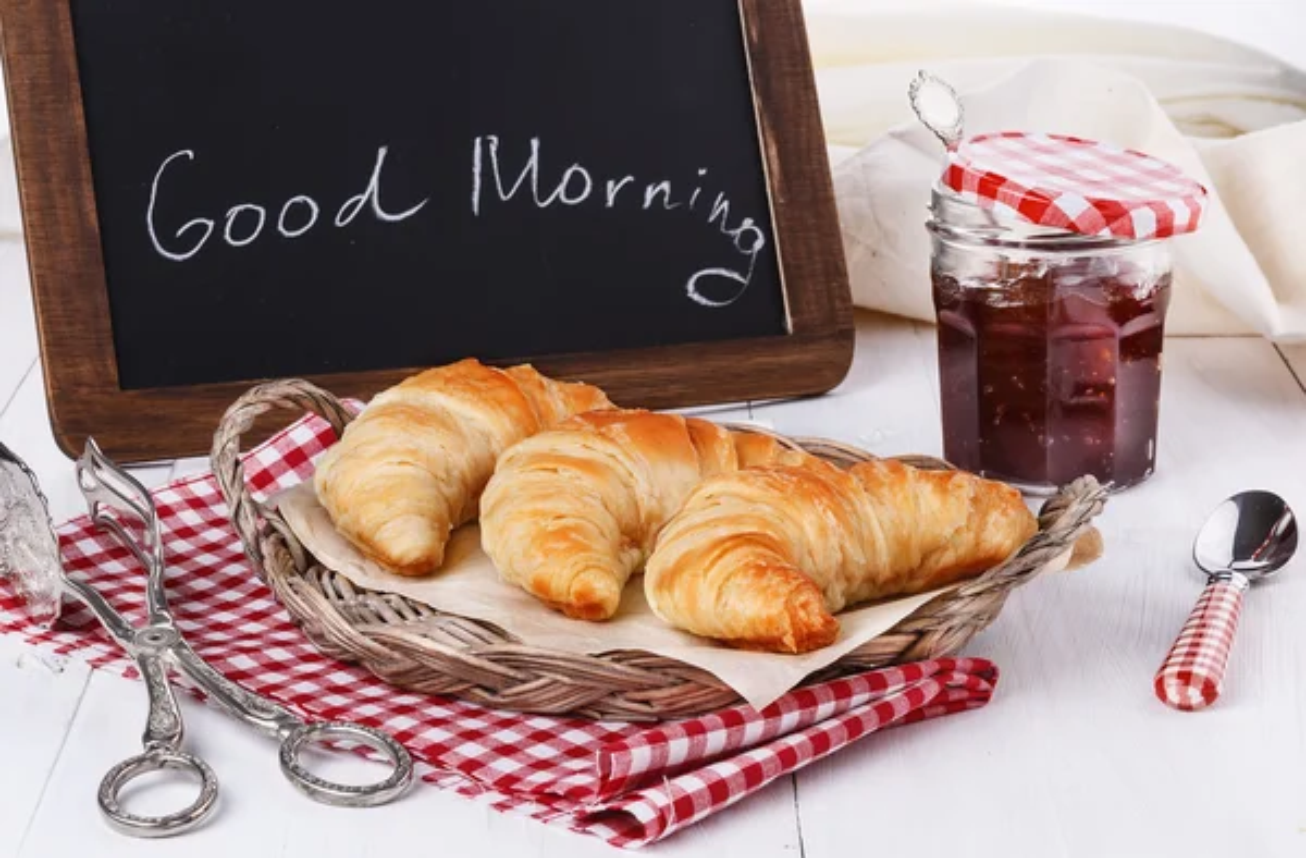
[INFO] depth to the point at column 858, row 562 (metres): 0.820
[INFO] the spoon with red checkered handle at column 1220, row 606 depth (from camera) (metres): 0.853
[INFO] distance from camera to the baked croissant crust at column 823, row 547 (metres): 0.810
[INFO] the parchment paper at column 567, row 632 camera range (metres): 0.813
